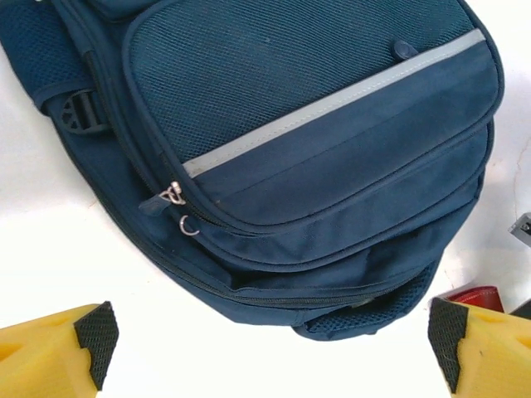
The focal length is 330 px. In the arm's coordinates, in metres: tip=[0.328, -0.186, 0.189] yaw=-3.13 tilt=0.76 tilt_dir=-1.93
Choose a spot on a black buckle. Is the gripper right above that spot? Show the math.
Black buckle: pixel (84, 118)
Where the gripper would land: (204, 298)
Error right in the image ~ -0.086 m
Error up in the image ~ 0.118 m
Image right, in the arm's axes = (cos(yaw), sin(yaw)) = (cos(-3.13), sin(-3.13)) = (-1.000, -0.012)
Image up, in the arm's axes = (-sin(yaw), cos(yaw)) = (0.012, -1.000)
Move = error right * image right + error up * image up = -0.086 * (-1.000, -0.012) + 0.118 * (0.012, -1.000) = (0.087, -0.117) m
Goal = tip + move = (0.328, -0.186) + (0.087, -0.117) = (0.415, -0.303) m
Length of the move = sqrt(0.087**2 + (-0.117)**2) = 0.146 m
Lined up (within 0.02 m)? 0.146 >= 0.02, so no
